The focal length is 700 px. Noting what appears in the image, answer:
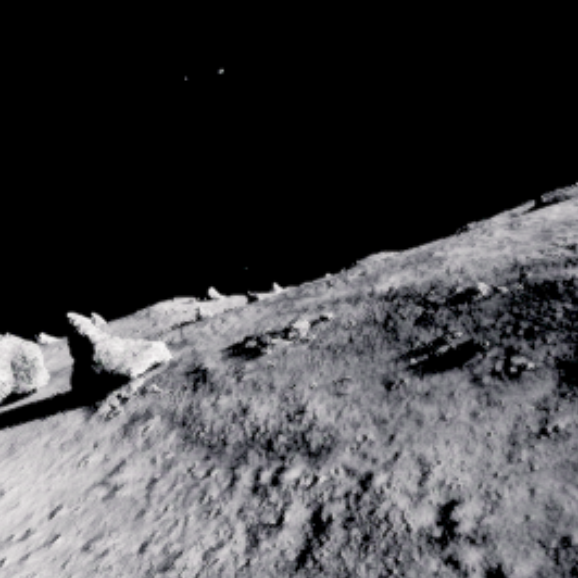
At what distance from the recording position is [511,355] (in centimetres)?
3213

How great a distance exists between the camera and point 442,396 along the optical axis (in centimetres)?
3099

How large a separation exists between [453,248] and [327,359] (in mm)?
23675

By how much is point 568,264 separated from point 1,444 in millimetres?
35244

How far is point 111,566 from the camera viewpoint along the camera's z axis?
25.1 metres

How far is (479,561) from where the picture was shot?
59.4 feet

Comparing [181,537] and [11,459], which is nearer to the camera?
[181,537]

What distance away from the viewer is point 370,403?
33.2 m

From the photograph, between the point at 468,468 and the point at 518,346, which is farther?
the point at 518,346

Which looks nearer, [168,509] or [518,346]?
[168,509]

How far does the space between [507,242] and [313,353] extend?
2064cm

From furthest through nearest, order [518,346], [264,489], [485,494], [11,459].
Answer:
[11,459] > [518,346] > [264,489] > [485,494]

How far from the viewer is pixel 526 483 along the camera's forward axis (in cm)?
2131

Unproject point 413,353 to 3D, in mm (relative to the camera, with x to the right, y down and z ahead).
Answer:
(6242, 3148, 37154)

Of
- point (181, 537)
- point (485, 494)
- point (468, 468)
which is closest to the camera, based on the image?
point (485, 494)

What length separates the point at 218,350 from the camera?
4914cm

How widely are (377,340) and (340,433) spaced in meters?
10.8

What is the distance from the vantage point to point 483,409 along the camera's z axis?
92.2ft

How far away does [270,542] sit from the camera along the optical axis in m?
23.7

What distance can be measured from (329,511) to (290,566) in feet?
10.9

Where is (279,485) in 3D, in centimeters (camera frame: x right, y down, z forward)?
(-54, 751, 2799)

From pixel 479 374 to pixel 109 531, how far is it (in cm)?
1675
